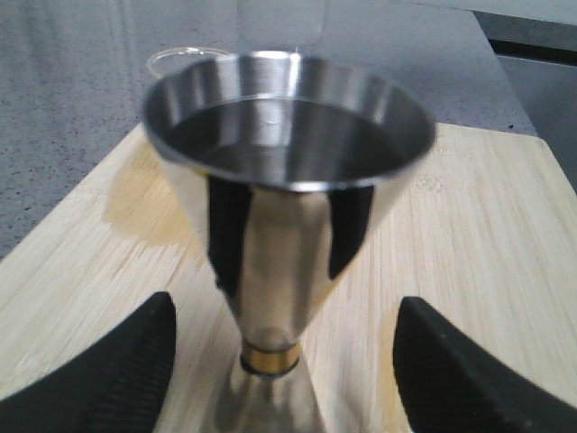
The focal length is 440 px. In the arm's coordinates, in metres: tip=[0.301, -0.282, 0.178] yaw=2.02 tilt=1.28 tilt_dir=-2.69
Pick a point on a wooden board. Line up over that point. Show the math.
Wooden board: pixel (478, 239)
Spot straight below the gripper: (287, 324)
Error right in the picture ≈ 0.101 m
Error up in the picture ≈ 0.098 m
Picture right, in the arm's axes = (cos(yaw), sin(yaw)) = (cos(2.02), sin(2.02)) = (-0.434, 0.901)
Picture up, in the arm's axes = (-sin(yaw), cos(yaw)) = (-0.901, -0.434)
Move = error right × picture right + error up × picture up = 0.101 × (-0.434, 0.901) + 0.098 × (-0.901, -0.434) = (-0.132, 0.048) m
New position = tip + move = (0.301, -0.282) + (-0.132, 0.048) = (0.169, -0.234) m
Distance to move = √((-0.132)² + 0.048²) = 0.140 m
Already lined up (within 0.02 m)? 0.140 ≥ 0.02, so no
